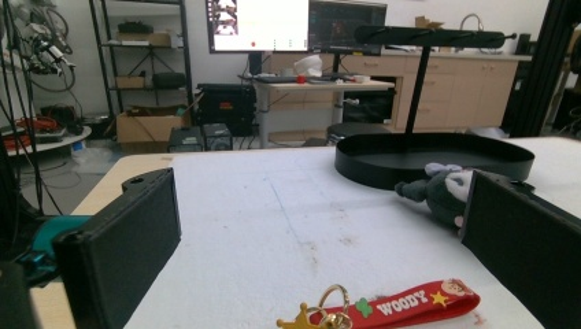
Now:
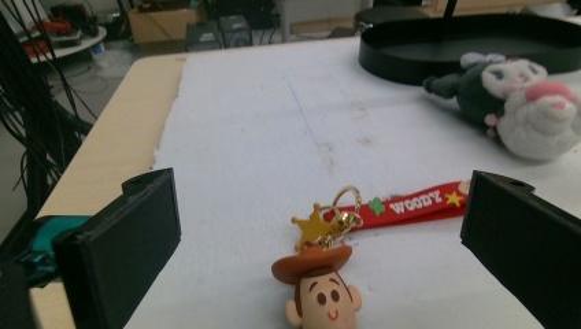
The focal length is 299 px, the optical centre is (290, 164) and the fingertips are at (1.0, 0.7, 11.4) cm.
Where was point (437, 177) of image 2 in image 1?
[419, 277]
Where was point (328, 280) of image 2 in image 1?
out of view
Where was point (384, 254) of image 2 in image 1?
out of view
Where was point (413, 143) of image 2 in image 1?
[392, 243]
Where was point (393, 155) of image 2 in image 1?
[375, 255]
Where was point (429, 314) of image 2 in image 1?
out of view
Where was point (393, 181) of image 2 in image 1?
[378, 281]
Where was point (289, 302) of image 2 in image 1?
out of view
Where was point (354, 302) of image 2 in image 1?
out of view
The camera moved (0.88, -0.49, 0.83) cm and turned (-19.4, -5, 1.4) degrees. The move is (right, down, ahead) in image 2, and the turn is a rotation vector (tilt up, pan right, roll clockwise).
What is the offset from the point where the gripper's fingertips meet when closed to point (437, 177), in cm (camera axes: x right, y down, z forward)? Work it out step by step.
In image 1: (419, 277)
Lens distortion: small
Corrected for the turn = (419, 277) rotated by (19.4, 5, -1.4) degrees = (443, 170)
Shift in y = 170 - 177 = -7 px, too small to triangulate
Depth ≈ 22.1 cm
Right of the camera = (x - centre x) · depth / focal length = (437 - 290) · 22.1 / 299 = 10.9 cm
Down from the camera = (y - centre y) · depth / focal length = (177 - 164) · 22.1 / 299 = 1.0 cm
From the fingertips = (right, down, depth) - fingertips = (10.9, 1.0, 22.1) - (1.0, 0.7, 11.4) = (9.9, 0.3, 10.7) cm
Would closing now pinch that exact spot? no
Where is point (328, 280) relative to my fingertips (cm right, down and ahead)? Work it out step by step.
In image 1: out of view, so can't triangulate
Depth ≈ 13.6 cm
Right of the camera = (x - centre x) · depth / focal length = (328 - 290) · 13.6 / 299 = 1.7 cm
Down from the camera = (y - centre y) · depth / focal length = (280 - 164) · 13.6 / 299 = 5.3 cm
From the fingertips = (right, down, depth) - fingertips = (1.7, 5.3, 13.6) - (1.0, 0.7, 11.4) = (0.7, 4.6, 2.2) cm
Would closing now pinch that exact spot? no
